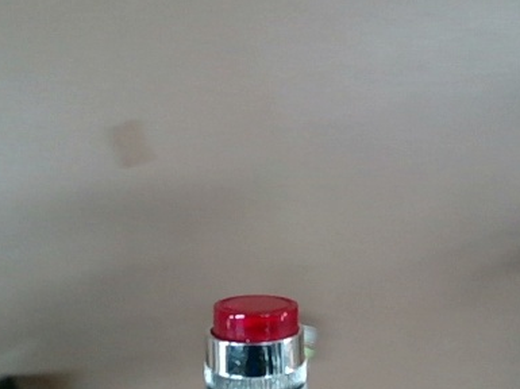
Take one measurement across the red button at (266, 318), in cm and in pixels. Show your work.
Physical size ≈ 2.3 cm
Opposite edges: (214, 318), (297, 318)
Size in the image = 297 − 214 = 83 px
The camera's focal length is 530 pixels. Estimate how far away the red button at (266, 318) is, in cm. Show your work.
Distance = focal length × physical size / size in the image = 530 × 2.3 / 83 = 14.7 cm
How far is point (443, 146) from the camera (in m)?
0.369
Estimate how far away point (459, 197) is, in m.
0.376
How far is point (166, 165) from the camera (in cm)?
36.2
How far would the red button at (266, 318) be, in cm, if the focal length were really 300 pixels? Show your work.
Distance = focal length × physical size / size in the image = 300 × 2.3 / 83 = 8.3 cm
